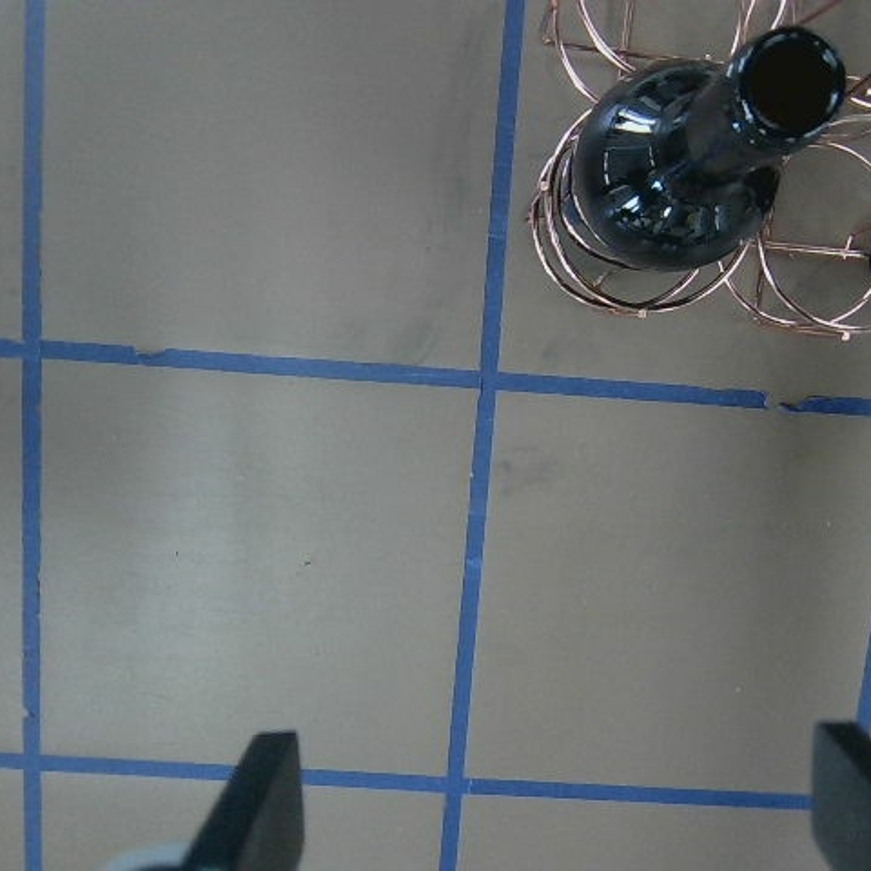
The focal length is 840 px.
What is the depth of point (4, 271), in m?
0.44
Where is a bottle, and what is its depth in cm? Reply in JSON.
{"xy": [679, 153], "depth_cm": 25.0}
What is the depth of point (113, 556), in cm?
46.7
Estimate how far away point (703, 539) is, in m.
0.47
